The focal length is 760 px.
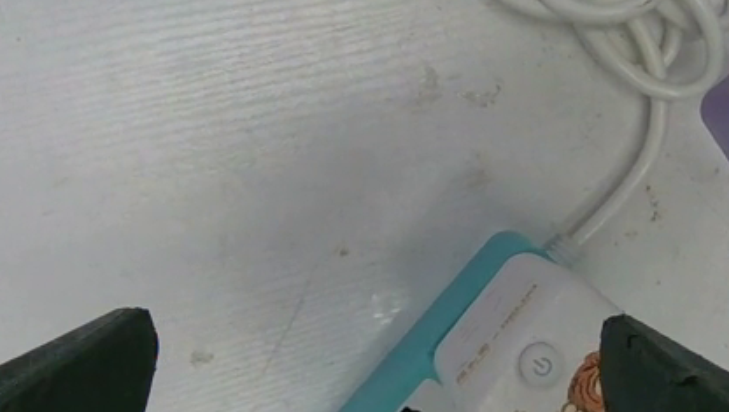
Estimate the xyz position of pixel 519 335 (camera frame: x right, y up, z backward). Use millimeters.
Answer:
(47, -39, -226)

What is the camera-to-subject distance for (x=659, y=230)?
1.035ft

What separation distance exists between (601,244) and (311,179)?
0.124 m

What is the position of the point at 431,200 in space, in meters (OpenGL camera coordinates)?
(0.028, 0.002, -0.307)

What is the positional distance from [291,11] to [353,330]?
0.422 ft

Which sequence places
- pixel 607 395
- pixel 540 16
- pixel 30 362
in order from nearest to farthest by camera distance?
1. pixel 30 362
2. pixel 607 395
3. pixel 540 16

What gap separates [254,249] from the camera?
1.001 feet

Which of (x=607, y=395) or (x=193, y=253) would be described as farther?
(x=193, y=253)

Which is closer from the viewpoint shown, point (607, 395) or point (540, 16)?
point (607, 395)

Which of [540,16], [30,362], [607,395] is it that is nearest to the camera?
[30,362]

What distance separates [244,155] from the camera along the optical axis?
300 mm

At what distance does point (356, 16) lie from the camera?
29.6cm

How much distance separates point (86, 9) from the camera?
0.289m

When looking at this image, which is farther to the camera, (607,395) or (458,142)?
(458,142)

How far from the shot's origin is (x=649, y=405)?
0.115 m

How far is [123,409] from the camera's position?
0.134m

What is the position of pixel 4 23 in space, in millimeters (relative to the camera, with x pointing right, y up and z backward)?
(-132, 67, -287)

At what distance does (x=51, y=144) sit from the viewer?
29.4cm

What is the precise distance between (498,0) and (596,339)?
142 mm

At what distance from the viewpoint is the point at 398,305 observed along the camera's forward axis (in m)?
0.312

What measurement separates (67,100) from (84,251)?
0.190ft

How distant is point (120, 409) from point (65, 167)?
0.607 feet

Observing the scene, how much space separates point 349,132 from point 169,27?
0.078 metres
